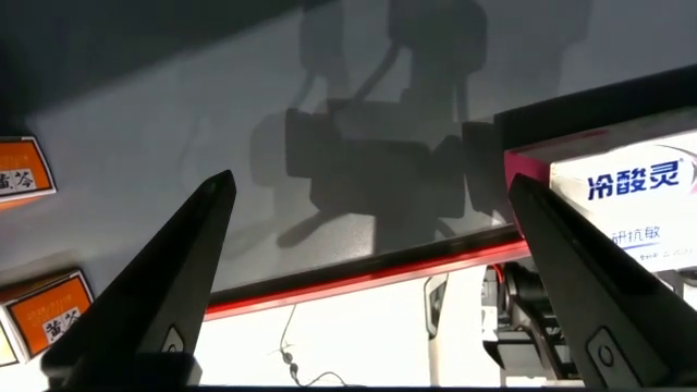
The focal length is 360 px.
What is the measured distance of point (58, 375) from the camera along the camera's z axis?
0.205ft

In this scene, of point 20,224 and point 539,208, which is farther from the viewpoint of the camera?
point 20,224

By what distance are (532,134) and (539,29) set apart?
0.151 feet

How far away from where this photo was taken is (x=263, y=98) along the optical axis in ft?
0.62

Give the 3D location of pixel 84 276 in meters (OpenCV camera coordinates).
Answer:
(-0.166, 0.047, 0.224)

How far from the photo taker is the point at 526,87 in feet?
0.54

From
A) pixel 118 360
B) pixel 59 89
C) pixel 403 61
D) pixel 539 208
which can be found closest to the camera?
pixel 118 360

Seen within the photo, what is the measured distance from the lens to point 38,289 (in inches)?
8.02

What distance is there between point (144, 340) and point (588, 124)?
0.19 metres

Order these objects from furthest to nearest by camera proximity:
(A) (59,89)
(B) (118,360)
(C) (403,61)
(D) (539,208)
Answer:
(A) (59,89)
(C) (403,61)
(D) (539,208)
(B) (118,360)

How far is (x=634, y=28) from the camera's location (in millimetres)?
155

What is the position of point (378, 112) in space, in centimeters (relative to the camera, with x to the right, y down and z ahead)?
(1.5, -4.4, 17.9)

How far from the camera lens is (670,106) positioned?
0.16 metres

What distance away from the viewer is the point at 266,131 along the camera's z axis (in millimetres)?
190

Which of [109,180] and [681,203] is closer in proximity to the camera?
[681,203]

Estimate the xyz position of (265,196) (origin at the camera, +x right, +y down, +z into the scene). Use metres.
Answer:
(-0.045, -0.002, 0.195)

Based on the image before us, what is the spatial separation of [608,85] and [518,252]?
0.280ft

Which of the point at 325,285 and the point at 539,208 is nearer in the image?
the point at 539,208

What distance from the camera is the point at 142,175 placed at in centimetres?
20.7

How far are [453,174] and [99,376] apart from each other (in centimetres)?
15.7

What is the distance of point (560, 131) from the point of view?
167mm

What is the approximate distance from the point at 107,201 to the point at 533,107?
239mm

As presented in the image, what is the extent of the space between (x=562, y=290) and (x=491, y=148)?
91mm
